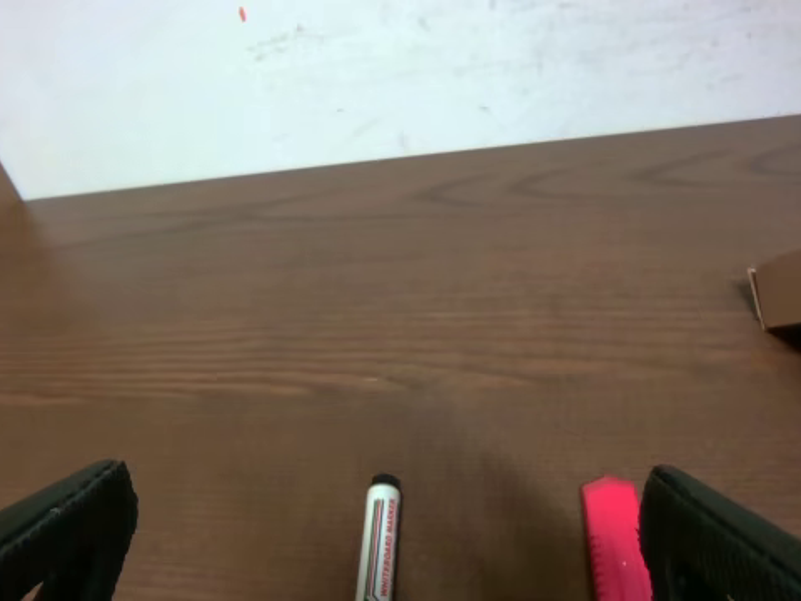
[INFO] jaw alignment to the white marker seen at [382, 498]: 0.2 cm to the right and 12.4 cm down
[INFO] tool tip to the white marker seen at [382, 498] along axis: 11.8 cm
